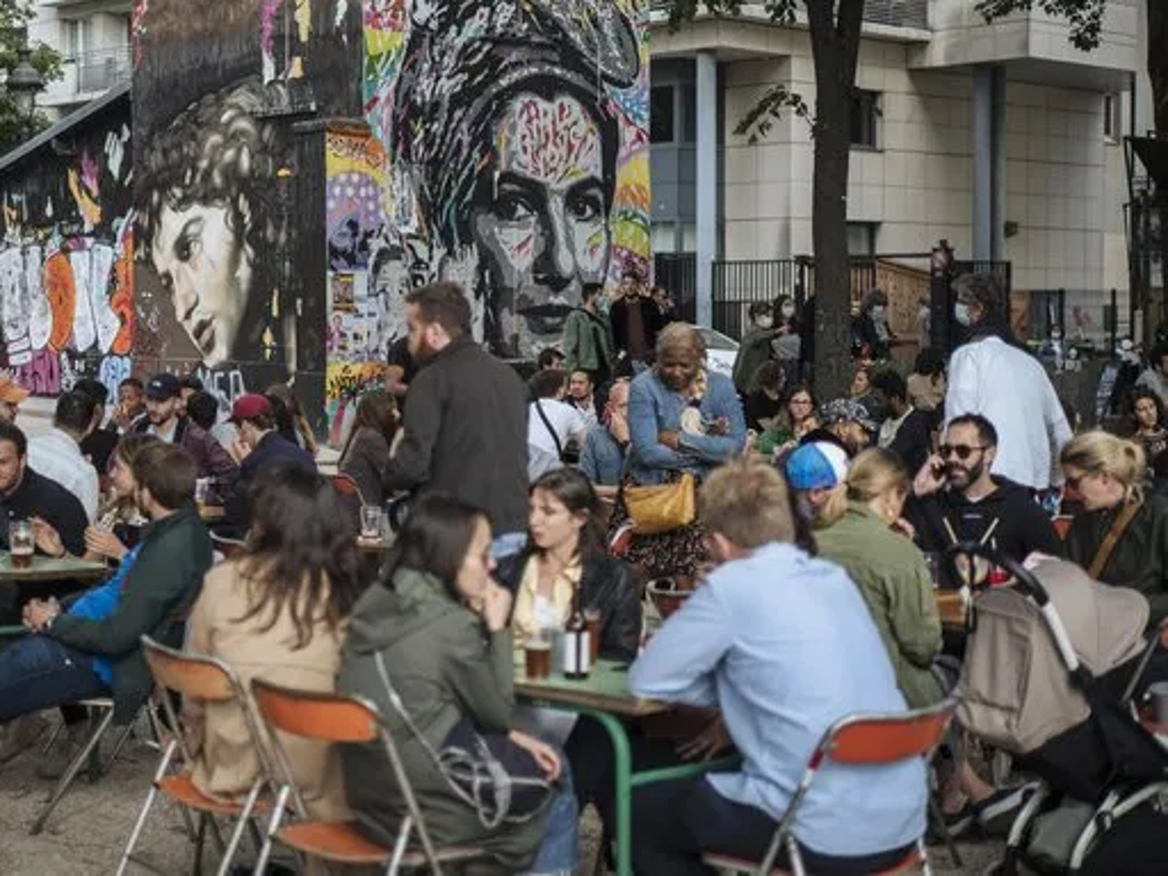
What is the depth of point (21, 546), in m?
9.266
